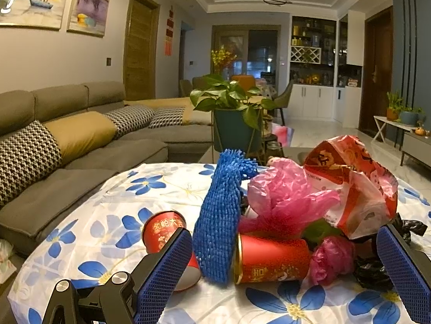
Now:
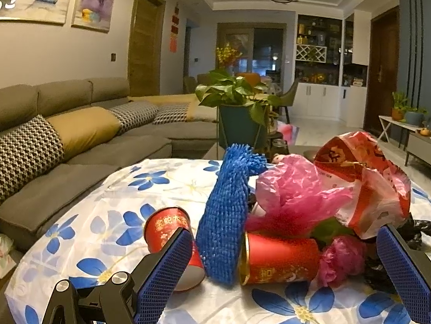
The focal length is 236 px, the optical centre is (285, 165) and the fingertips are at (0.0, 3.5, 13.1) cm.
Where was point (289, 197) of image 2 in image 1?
[279, 200]
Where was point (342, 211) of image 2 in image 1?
[331, 212]
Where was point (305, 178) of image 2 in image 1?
[295, 181]
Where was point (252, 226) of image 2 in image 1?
[245, 228]
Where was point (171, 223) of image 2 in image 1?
[168, 225]
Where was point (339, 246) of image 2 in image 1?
[328, 247]
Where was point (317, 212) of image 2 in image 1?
[307, 214]
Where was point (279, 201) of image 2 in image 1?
[269, 203]
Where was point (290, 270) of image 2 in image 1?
[281, 269]
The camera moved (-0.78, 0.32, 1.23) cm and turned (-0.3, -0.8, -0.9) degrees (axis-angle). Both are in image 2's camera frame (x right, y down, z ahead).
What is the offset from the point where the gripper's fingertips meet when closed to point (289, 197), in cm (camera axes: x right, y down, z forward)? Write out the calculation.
In image 1: (279, 200)
Lens distortion: small
Corrected for the turn = (279, 200) rotated by (0.3, 0.8, 0.9) degrees = (282, 199)
Parallax in x = 282 - 289 = -7 px, too small to triangulate
Depth by eye ≈ 27.3 cm
Right of the camera = (x - centre x) * depth / focal length = (289 - 285) * 27.3 / 236 = 0.5 cm
Down from the camera = (y - centre y) * depth / focal length = (197 - 165) * 27.3 / 236 = 3.7 cm
Offset = (right, down, depth) - fingertips = (0.5, 3.7, 27.3) - (0.0, 3.5, 13.1) = (0.5, 0.2, 14.2) cm
Would the fingertips close on that exact spot? no
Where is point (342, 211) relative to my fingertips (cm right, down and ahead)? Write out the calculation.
In image 1: (331, 212)
Lens distortion: small
Corrected for the turn = (331, 212) rotated by (0.3, 0.8, 0.9) degrees = (334, 212)
Parallax in x = 334 - 342 = -8 px, too small to triangulate
Depth by eye ≈ 27.8 cm
Right of the camera ≈ 7.0 cm
Down from the camera ≈ 5.6 cm
Offset = (right, down, depth) - fingertips = (7.0, 5.6, 27.8) - (0.0, 3.5, 13.1) = (7.0, 2.1, 14.7) cm
Would the fingertips close on that exact spot? no
